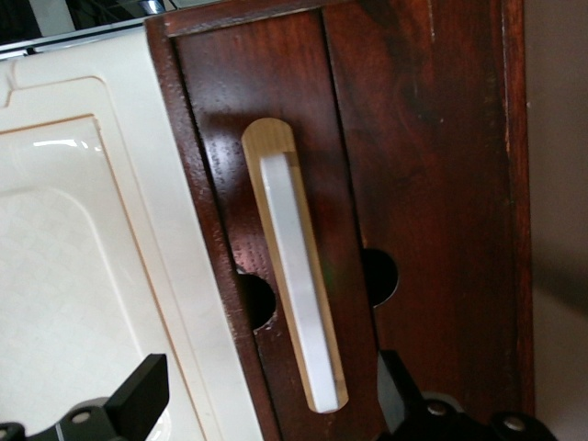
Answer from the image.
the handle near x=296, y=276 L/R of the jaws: Right.
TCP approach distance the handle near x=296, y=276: 3.4 cm.
